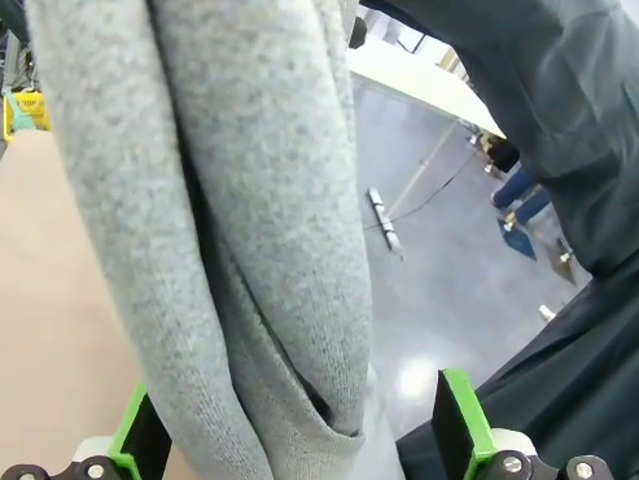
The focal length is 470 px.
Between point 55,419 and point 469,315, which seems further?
point 469,315

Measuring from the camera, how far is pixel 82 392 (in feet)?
1.498

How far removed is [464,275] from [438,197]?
0.745 m

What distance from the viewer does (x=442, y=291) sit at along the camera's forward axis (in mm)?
2467

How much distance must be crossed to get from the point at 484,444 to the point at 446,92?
7.051 feet

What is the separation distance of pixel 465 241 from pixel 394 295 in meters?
0.947

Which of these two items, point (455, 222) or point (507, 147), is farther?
point (507, 147)

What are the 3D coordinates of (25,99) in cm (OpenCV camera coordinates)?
(-133.7, -65.0, 178.6)

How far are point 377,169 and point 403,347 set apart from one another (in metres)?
1.432

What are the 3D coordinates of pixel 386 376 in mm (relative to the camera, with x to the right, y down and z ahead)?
(280, 565, 1881)

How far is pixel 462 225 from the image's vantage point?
10.193ft

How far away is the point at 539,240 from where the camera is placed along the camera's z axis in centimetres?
357.1

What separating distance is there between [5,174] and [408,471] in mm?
756

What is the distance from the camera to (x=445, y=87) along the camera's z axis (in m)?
2.112

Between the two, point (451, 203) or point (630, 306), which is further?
point (451, 203)

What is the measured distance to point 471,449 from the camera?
96mm

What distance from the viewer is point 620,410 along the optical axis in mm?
387

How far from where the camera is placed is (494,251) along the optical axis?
3055 mm

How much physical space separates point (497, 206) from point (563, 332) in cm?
334.7

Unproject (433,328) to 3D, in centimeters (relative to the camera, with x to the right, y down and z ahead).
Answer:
(55.5, 42.9, 221.5)

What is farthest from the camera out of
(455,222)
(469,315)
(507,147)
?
(507,147)

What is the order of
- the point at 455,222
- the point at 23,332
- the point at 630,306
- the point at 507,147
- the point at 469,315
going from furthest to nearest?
the point at 507,147 > the point at 455,222 > the point at 469,315 > the point at 23,332 > the point at 630,306

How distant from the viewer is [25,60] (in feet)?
6.103
